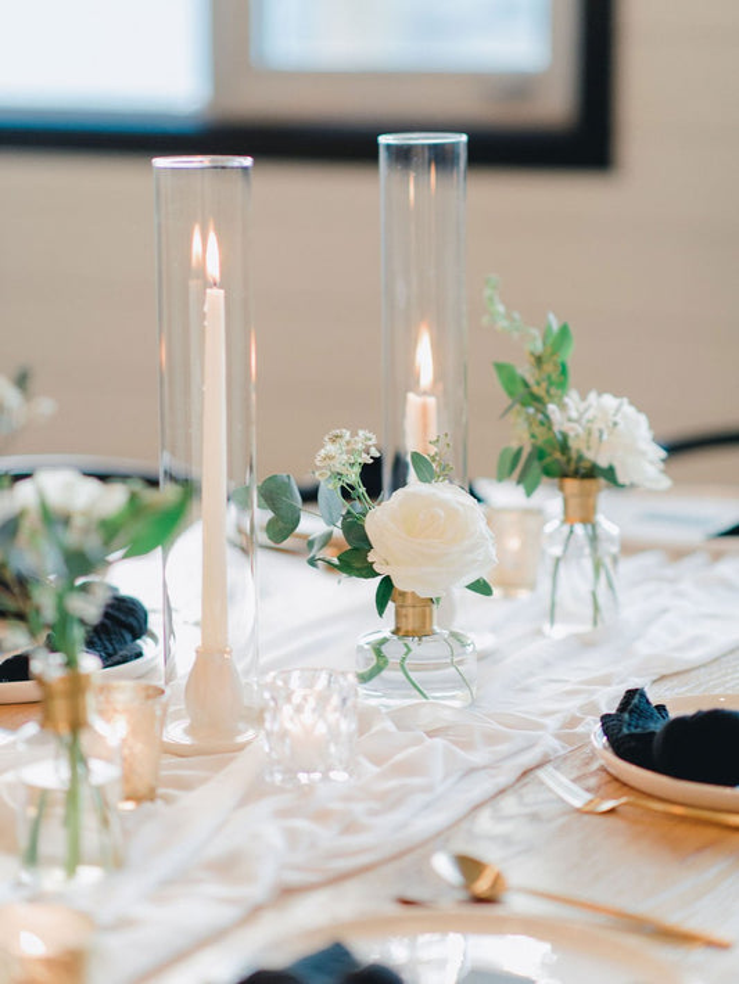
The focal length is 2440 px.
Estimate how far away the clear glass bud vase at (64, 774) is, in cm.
140.6
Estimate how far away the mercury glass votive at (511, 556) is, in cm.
219.4
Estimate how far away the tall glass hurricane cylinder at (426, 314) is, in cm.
194.4
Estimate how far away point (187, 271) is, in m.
1.695
